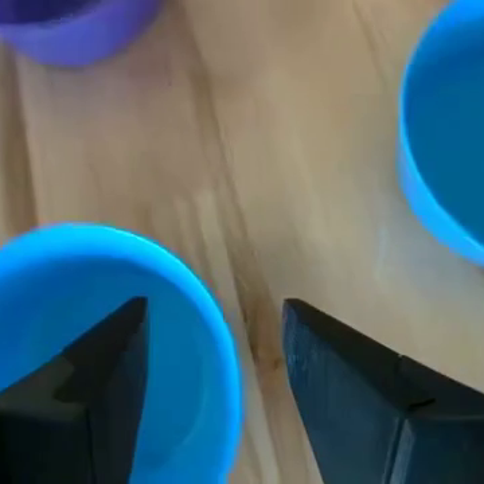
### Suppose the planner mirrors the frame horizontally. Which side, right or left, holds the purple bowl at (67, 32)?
right

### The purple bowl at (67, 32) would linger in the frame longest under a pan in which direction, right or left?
left

